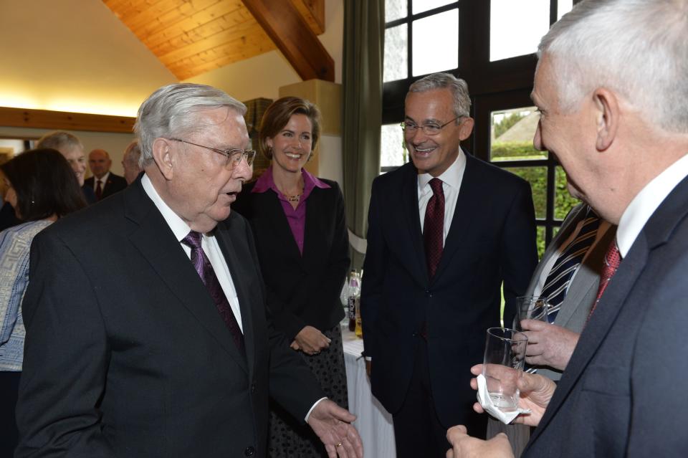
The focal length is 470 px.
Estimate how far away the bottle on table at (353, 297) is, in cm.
299.4
